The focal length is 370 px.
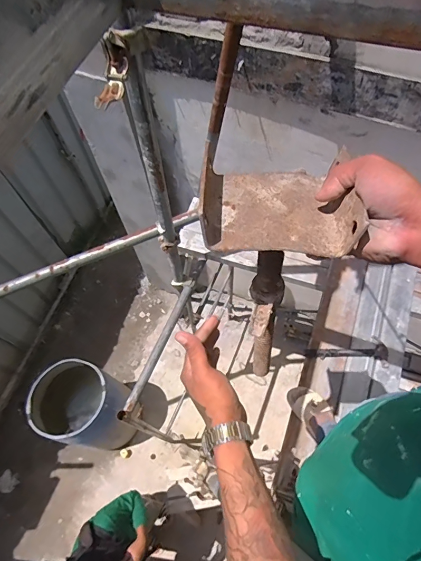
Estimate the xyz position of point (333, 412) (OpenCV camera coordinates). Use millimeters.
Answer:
(459, 492, 1381)

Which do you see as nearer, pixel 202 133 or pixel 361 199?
pixel 361 199

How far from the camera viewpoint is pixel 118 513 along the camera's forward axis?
1887mm

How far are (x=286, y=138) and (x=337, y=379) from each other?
1.134 metres

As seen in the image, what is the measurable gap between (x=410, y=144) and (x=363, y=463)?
5.172ft

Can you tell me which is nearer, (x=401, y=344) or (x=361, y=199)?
(x=361, y=199)

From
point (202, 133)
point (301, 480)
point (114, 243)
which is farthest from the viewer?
point (202, 133)

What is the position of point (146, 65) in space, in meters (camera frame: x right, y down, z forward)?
(-0.292, -0.979, 1.689)

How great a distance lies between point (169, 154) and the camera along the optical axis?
86.69 inches

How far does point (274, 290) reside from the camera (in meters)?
0.487

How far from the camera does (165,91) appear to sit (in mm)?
1799

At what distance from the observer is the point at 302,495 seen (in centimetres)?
50.3

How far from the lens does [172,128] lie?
2.013 meters

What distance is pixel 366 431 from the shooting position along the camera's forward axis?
15.90 inches

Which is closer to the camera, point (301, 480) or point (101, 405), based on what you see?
point (301, 480)

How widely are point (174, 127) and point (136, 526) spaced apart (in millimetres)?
2099

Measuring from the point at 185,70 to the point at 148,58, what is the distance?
0.175 metres

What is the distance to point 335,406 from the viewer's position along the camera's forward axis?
1.420 meters

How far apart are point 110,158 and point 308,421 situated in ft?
5.962

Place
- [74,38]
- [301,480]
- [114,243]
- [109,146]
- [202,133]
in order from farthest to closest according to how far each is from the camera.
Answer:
[109,146]
[202,133]
[114,243]
[301,480]
[74,38]

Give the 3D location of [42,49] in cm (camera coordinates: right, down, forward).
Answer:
(-13.9, -19.1, 30.6)

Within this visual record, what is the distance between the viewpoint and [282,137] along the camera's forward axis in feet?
5.896

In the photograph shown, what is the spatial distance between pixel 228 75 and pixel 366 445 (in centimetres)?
113.4
